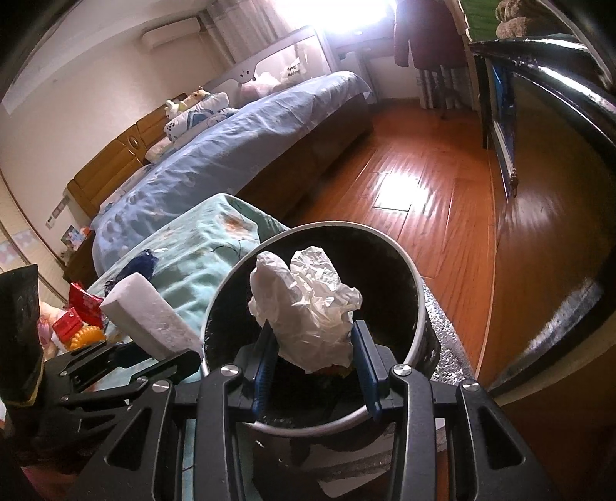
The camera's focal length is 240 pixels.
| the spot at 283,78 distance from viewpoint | 151.2 centimetres |
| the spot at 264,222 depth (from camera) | 44.2 centimetres |
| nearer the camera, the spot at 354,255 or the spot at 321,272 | The spot at 321,272 |
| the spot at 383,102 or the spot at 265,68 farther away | The spot at 383,102 |
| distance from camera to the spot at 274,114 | 84.7 centimetres |
